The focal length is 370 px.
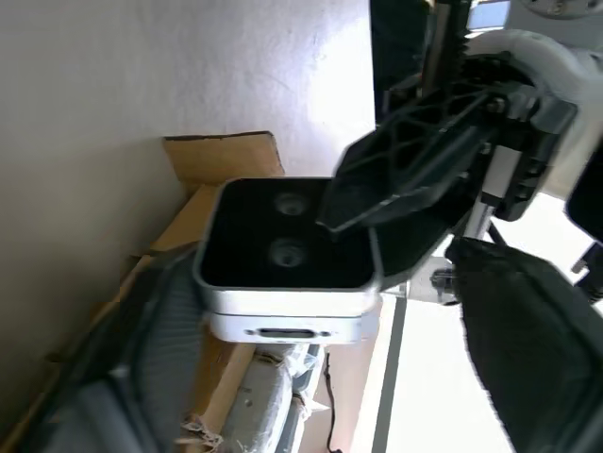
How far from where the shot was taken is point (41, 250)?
0.11 metres

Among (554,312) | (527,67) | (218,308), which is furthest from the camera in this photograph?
(527,67)

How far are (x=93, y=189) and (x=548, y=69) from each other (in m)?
0.16

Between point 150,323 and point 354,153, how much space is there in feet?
0.21

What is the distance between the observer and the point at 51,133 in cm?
11.2

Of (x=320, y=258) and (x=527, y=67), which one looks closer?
(x=320, y=258)

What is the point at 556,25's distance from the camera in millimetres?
147

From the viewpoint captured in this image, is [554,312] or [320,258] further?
[320,258]

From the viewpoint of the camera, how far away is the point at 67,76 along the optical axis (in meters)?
0.12

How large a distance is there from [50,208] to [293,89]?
0.654 ft

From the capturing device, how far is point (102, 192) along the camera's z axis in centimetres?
13.1

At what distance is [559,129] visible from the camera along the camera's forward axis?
107 mm

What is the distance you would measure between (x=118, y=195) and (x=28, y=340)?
0.06 metres

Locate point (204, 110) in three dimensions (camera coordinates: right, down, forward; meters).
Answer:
(-0.047, -0.057, 0.181)

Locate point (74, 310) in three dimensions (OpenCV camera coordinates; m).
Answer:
(-0.077, 0.028, 0.124)

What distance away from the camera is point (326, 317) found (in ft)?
0.31

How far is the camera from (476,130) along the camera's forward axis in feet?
0.34

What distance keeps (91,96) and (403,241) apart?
4.52 inches

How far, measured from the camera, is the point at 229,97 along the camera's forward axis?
20.1cm

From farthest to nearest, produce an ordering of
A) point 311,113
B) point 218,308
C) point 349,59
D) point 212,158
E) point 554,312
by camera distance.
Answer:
1. point 349,59
2. point 311,113
3. point 212,158
4. point 218,308
5. point 554,312

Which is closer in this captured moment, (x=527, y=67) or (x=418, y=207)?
(x=418, y=207)

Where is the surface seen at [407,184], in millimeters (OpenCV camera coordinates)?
(25, -10, 87)

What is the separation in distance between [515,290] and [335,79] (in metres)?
0.33
